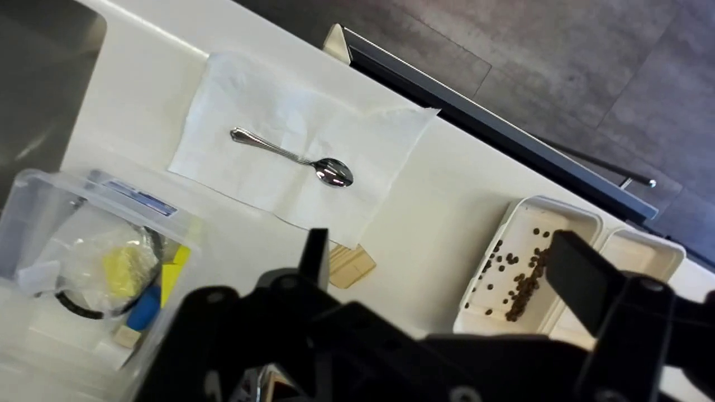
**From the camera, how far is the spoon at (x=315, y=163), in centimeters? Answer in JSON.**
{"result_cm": 54.6}

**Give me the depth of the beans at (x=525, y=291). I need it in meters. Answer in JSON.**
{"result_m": 0.627}

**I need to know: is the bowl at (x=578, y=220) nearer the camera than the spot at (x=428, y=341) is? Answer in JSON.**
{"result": false}

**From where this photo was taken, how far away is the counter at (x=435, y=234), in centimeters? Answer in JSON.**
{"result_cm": 59.9}

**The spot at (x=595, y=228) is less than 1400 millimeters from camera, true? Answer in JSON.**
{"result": true}

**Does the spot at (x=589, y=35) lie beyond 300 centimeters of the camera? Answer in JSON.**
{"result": false}

